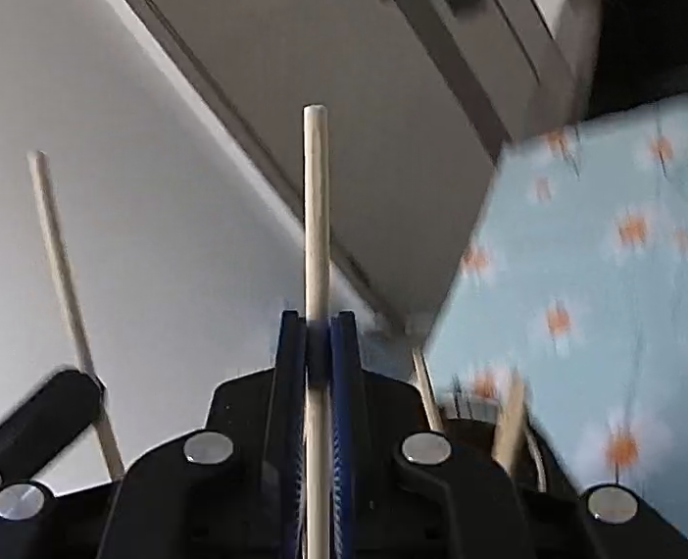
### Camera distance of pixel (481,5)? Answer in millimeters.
1058 millimeters

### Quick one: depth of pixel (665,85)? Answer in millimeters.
883 millimeters

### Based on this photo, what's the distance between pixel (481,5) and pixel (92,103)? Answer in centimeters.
97 centimeters

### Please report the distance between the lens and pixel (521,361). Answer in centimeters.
45 centimeters

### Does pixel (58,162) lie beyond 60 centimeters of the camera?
yep

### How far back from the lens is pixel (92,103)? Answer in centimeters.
138 centimeters

